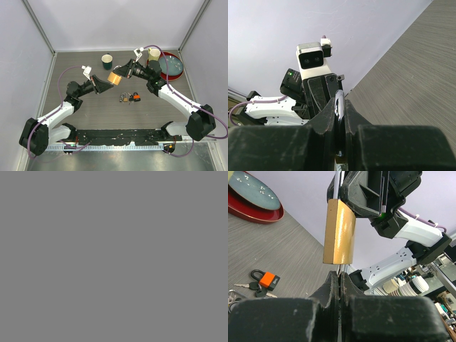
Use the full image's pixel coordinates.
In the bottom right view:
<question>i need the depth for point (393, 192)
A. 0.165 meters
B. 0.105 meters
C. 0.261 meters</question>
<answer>C.</answer>
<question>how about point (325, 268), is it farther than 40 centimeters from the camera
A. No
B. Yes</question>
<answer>B.</answer>
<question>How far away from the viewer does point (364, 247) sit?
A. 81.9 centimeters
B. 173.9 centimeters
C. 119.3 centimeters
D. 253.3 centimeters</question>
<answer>A.</answer>
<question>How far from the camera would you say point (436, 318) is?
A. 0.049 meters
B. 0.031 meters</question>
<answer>B.</answer>
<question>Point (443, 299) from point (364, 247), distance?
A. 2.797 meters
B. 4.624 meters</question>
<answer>B.</answer>
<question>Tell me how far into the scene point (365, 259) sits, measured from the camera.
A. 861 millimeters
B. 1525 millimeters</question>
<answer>A.</answer>
